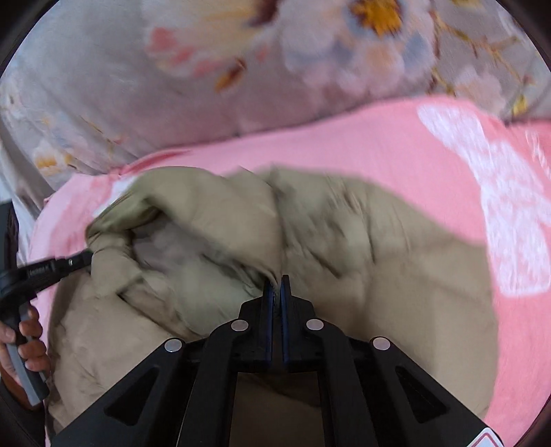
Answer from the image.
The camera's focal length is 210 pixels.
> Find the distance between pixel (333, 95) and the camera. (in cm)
about 24.4 centimetres
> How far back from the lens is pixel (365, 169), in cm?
about 17.9 centimetres
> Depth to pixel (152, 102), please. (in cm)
about 22.7 centimetres
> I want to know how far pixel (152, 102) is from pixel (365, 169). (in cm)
about 29.6 centimetres
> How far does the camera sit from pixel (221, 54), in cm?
about 17.1 centimetres
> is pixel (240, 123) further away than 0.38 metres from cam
no
